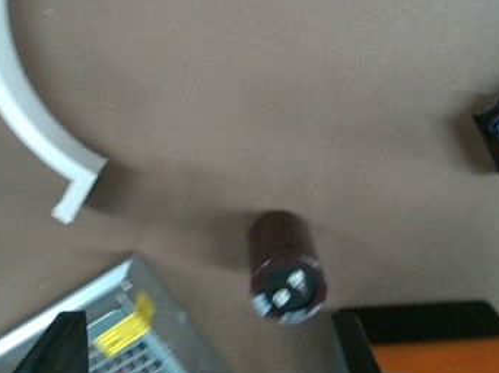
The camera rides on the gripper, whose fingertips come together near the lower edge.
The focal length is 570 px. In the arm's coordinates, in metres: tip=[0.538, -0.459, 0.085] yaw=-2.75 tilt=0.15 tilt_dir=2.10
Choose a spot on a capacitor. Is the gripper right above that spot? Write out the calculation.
Capacitor: at (288, 276)
Where the gripper would land: (214, 233)
Gap right in the image ≈ 0.028 m
Gap up in the image ≈ 0.003 m
Image right, in the arm's axes = (cos(yaw), sin(yaw)) = (cos(-2.75), sin(-2.75)) = (-0.924, -0.382)
Image up, in the arm's axes = (-sin(yaw), cos(yaw)) = (0.382, -0.924)
Move = gap right × image right + gap up × image up = 0.028 × (-0.924, -0.382) + 0.003 × (0.382, -0.924) = (-0.025, -0.013) m
Goal = tip + move = (0.538, -0.459) + (-0.025, -0.013) = (0.513, -0.472) m
Distance to move = √((-0.025)² + (-0.013)²) = 0.028 m
Lined up (within 0.02 m)? 0.028 ≥ 0.02, so no
